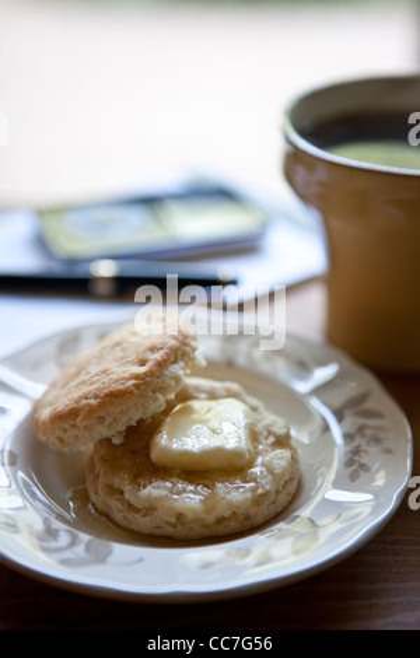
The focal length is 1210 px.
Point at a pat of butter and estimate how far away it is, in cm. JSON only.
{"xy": [205, 436], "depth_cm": 39.0}
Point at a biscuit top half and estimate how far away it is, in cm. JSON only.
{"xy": [116, 382], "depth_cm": 38.7}
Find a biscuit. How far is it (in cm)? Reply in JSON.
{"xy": [193, 490], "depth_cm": 37.8}
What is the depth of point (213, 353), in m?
0.476
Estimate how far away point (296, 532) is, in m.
0.371
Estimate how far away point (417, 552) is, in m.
0.392
